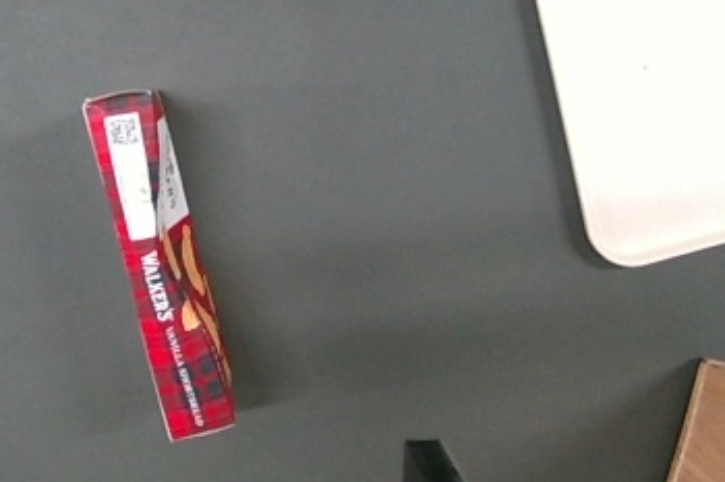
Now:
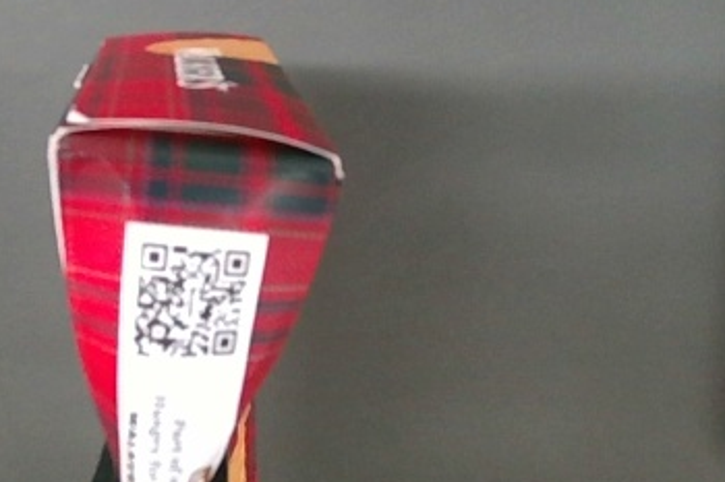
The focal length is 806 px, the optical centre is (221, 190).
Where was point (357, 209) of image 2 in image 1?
[320, 137]
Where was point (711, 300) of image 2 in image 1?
[544, 156]
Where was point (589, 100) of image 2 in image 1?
[439, 49]
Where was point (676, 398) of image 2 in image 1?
[541, 222]
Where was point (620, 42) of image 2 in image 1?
[448, 14]
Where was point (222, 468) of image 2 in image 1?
on the gripper
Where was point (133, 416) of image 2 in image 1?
moved
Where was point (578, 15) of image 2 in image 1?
[421, 3]
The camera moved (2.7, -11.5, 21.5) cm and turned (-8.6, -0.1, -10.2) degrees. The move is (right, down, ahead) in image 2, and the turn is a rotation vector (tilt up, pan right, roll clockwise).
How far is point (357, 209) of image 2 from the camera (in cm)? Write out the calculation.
Match in image 1: (320, 137)
Lens distortion: small
Corrected for the turn = (320, 137) rotated by (8.6, 0.1, 10.2) degrees = (342, 33)
Parallax in y = 33 - 209 = -176 px
Pixels from centre = 33 - 190 = -157 px
Depth = (focal length × move down - pixels from centre × move ahead) / parallax = (806 × (-11.5) - (-157) × 21.5) / (-176) = (-9269 - (-3375.5)) / (-176) = -5893.5 / (-176) = 33.5 cm
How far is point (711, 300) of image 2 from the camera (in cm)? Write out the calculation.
Match in image 1: (544, 156)
Lens distortion: small
Corrected for the turn = (544, 156) rotated by (8.6, 0.1, 10.2) degrees = (561, 93)
Parallax in y = 93 - 300 = -207 px
Pixels from centre = 93 - 190 = -97 px
Depth = (focal length × move down - pixels from centre × move ahead) / parallax = (806 × (-11.5) - (-97) × 21.5) / (-207) = (-9269 - (-2085.5)) / (-207) = -7183.5 / (-207) = 34.7 cm
